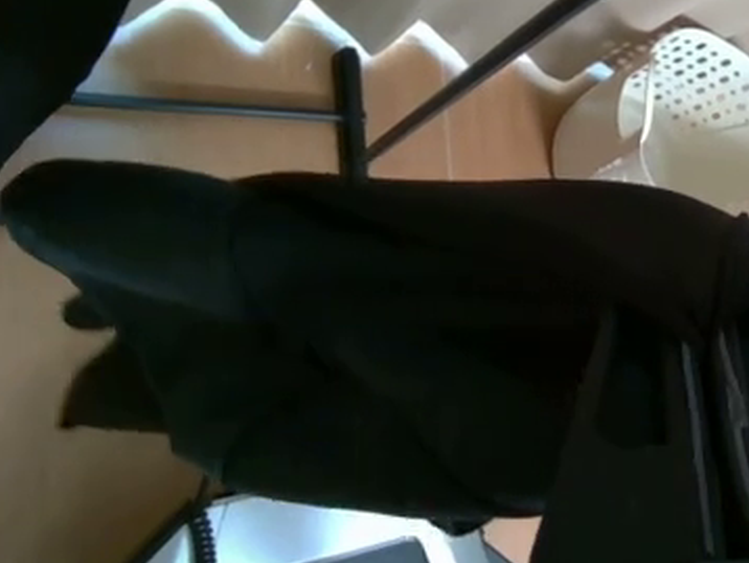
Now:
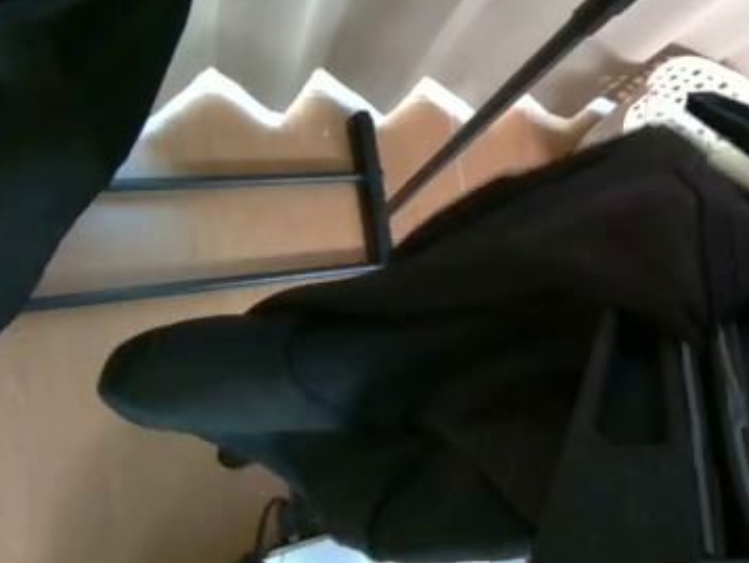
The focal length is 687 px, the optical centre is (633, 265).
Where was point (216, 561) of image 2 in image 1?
[156, 505]
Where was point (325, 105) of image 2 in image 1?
[310, 37]
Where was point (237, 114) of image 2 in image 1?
[214, 36]
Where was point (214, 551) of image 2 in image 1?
[154, 493]
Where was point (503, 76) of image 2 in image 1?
[505, 29]
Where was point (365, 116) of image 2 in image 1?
[351, 53]
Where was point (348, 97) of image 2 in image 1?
[334, 31]
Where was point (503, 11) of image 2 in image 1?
out of view
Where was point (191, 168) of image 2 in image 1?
[160, 89]
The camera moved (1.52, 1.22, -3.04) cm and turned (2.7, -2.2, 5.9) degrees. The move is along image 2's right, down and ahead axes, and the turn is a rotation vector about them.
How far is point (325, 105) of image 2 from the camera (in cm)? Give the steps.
In image 1: (310, 37)
Lens distortion: small
Corrected for the turn = (310, 37) rotated by (-2.7, 2.2, -5.9) degrees = (326, 108)
Disparity in y = 108 - 105 = 3 px, too small to triangulate
Depth by eye ≈ 122.4 cm
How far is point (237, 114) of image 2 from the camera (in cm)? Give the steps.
In image 1: (214, 36)
Lens distortion: small
Corrected for the turn = (214, 36) rotated by (-2.7, 2.2, -5.9) degrees = (236, 117)
Disparity in y = 117 - 114 = 3 px, too small to triangulate
Depth by eye ≈ 113.7 cm
